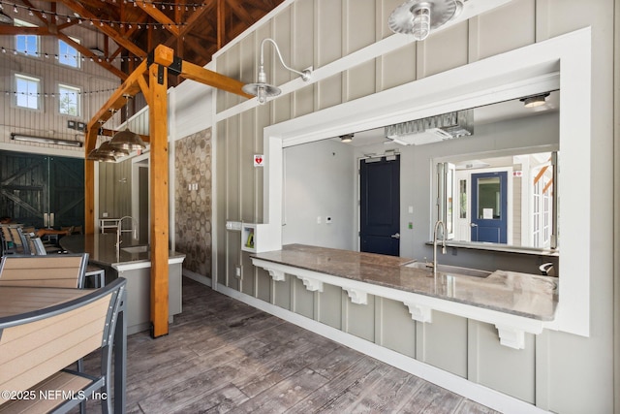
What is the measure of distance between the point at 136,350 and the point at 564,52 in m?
3.88

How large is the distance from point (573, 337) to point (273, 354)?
2.16 m

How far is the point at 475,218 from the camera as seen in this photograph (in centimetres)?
480

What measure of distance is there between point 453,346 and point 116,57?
9678 millimetres

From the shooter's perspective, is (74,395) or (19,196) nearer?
(74,395)

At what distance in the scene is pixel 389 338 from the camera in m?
2.51

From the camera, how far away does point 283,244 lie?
13.7ft

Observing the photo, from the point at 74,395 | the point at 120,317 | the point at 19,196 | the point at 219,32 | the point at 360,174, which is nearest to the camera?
the point at 74,395

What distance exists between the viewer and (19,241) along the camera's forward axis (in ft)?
14.5

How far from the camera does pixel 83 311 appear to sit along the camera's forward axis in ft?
4.05

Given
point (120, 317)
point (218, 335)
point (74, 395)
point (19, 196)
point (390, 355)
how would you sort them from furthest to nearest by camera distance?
point (19, 196) > point (218, 335) > point (390, 355) > point (120, 317) > point (74, 395)

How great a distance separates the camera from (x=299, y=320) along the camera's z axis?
3.26m

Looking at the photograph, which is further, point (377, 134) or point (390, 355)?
point (377, 134)

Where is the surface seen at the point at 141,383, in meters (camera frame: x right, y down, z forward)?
(-1.27, 1.33, 2.19)

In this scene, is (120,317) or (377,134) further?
(377,134)

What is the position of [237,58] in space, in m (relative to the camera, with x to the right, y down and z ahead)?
(-1.01, -2.07, 4.07)

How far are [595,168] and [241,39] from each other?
13.3 feet

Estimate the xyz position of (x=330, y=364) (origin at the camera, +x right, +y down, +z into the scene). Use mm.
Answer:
(178, 1342, 2490)

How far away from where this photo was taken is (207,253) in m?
4.77

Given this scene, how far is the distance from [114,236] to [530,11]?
6037mm

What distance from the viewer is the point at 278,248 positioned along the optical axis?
3.64 m

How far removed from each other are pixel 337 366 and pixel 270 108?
2827 millimetres

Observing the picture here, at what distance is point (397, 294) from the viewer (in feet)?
6.77
